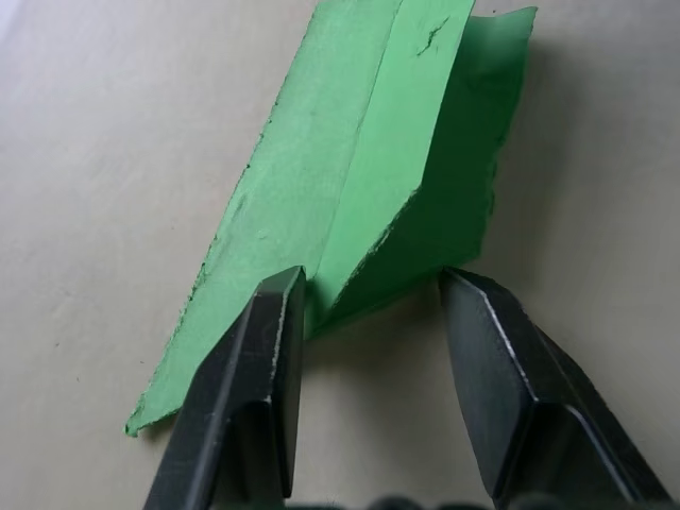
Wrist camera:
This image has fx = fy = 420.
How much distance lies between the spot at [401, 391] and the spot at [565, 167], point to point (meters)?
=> 0.073m
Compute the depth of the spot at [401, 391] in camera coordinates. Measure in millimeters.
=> 98mm
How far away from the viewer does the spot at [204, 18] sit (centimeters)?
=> 16.1cm
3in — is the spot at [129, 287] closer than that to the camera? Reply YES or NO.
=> NO
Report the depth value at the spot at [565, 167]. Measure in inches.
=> 4.4in
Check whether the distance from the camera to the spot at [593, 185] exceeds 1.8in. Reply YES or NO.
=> YES
